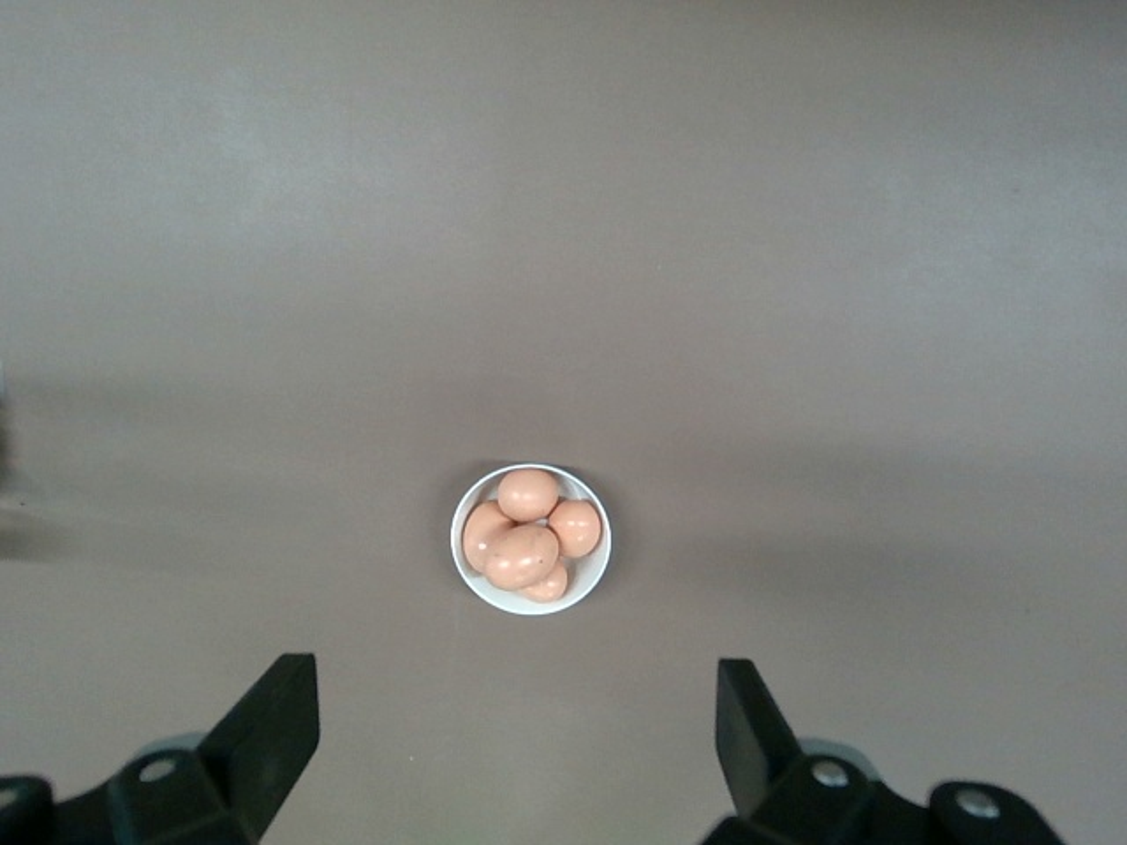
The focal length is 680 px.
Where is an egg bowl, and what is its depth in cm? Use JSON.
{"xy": [585, 571], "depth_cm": 52.3}
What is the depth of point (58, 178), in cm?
50.6
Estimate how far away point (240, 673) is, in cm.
58.6
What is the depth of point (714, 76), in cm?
48.3
